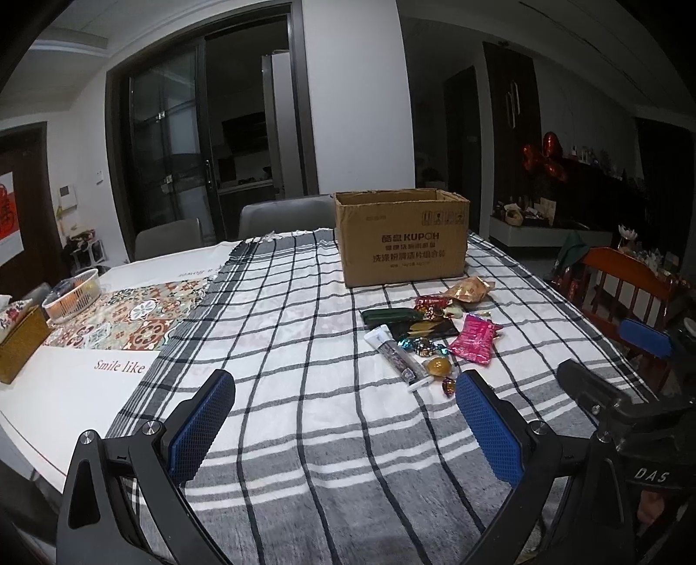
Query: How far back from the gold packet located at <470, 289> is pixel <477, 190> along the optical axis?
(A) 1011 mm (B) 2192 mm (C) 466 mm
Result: B
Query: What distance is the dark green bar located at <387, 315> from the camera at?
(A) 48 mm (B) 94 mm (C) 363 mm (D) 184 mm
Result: C
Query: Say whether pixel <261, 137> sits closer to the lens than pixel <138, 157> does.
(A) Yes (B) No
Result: B
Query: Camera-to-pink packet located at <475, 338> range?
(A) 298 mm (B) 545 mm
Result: A
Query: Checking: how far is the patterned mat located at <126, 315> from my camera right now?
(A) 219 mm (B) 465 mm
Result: B
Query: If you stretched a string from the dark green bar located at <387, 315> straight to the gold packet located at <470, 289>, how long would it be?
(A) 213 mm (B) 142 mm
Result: B
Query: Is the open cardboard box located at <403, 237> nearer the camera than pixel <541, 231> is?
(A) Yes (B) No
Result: A
